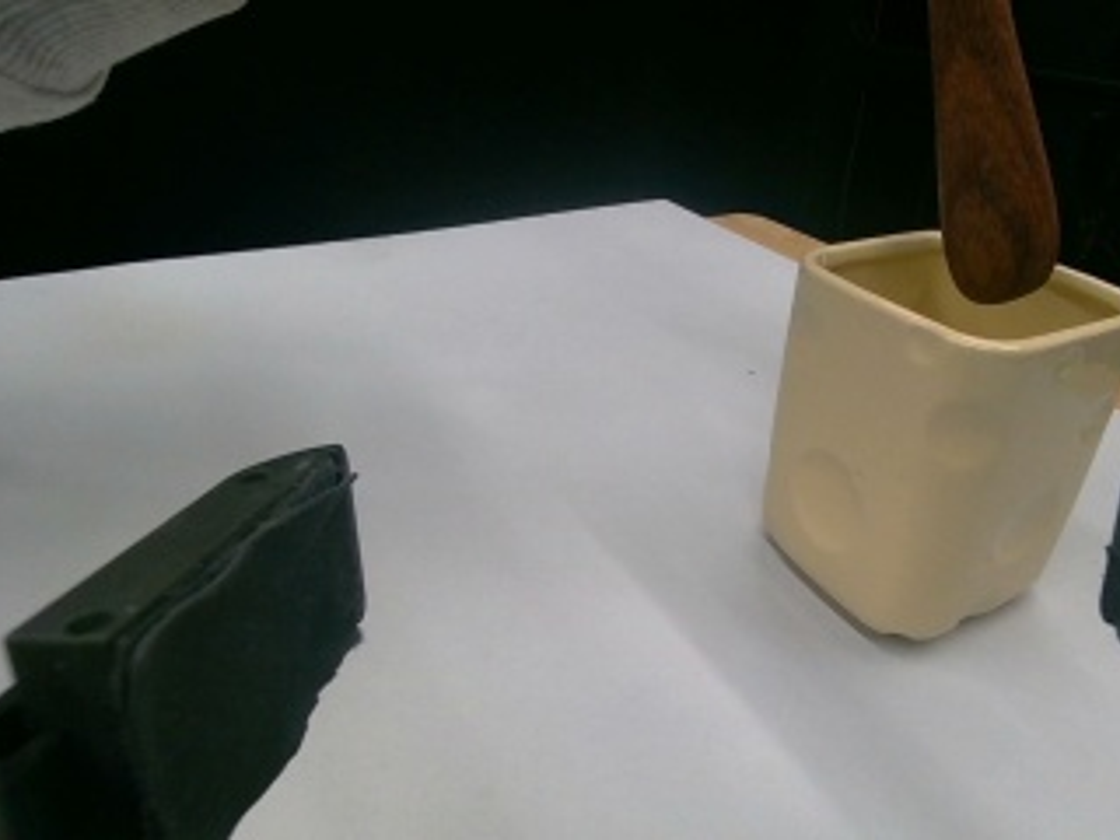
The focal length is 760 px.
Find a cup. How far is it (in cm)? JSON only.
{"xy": [946, 393], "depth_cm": 19.4}
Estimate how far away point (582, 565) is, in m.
0.27
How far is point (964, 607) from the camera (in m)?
0.24
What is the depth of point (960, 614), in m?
0.24
